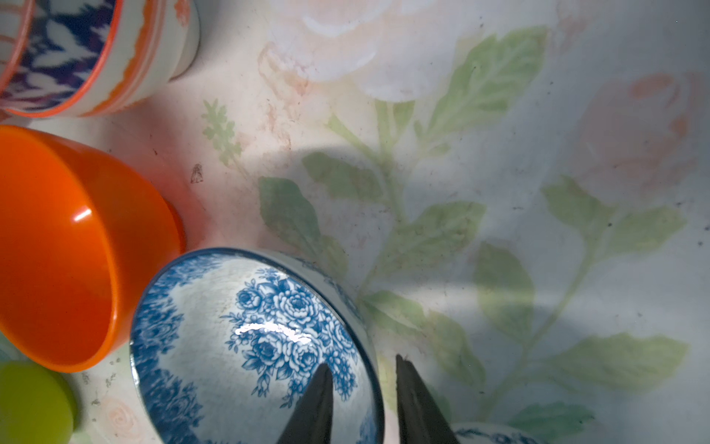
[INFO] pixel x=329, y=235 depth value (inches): 5.6
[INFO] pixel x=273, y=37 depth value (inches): 5.2
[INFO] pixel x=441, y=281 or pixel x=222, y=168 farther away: pixel x=222, y=168
